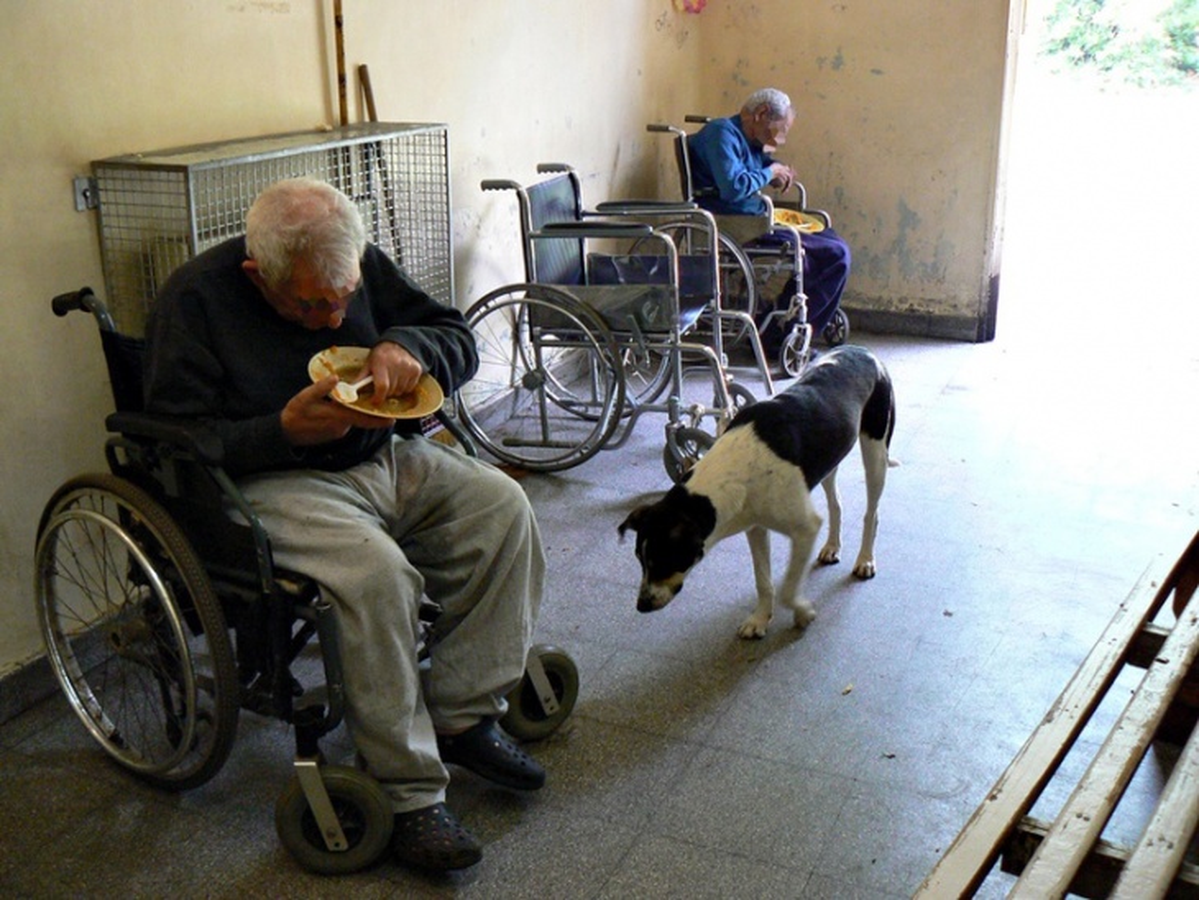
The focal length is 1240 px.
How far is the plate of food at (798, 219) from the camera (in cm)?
481.2
